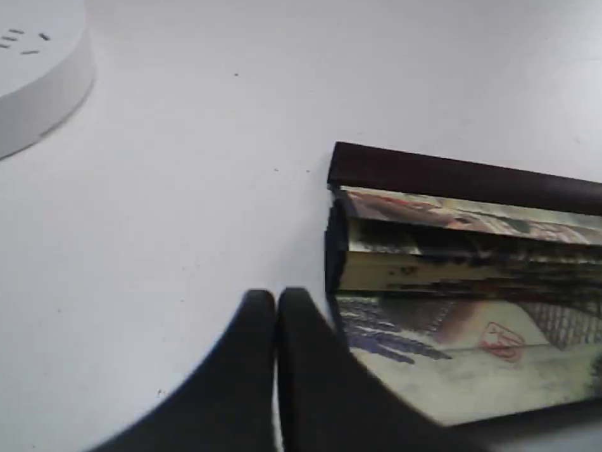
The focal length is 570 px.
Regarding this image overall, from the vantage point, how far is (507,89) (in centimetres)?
33.9

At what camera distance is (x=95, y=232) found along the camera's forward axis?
0.234 metres

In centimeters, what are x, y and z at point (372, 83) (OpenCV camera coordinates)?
(4.1, -8.2, 32.6)

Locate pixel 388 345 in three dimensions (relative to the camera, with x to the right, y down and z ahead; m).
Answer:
(0.031, 0.042, 0.210)

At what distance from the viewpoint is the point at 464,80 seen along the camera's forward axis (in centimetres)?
33.9

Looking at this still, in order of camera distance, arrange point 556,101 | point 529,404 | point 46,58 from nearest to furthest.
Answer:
point 529,404
point 46,58
point 556,101

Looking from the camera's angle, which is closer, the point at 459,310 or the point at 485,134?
the point at 459,310

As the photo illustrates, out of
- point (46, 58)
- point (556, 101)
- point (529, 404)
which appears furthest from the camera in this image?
point (556, 101)

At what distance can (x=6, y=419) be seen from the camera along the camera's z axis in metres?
0.183

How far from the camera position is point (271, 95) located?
30.8 centimetres

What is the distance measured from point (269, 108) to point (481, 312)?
5.83 inches

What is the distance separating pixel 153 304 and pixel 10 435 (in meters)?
0.062

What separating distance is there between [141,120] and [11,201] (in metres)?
0.074

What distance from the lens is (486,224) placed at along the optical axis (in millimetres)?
221

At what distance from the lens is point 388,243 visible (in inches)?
8.49

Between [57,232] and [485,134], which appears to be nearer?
[57,232]

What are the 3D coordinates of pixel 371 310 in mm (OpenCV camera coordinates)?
(27, 32, 220)

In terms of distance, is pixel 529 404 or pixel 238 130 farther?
pixel 238 130

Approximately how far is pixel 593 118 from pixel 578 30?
99 mm

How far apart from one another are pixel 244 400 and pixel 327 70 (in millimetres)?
280

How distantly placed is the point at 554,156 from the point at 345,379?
260 millimetres

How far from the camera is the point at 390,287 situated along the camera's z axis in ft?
0.750

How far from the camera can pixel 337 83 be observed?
32.2cm
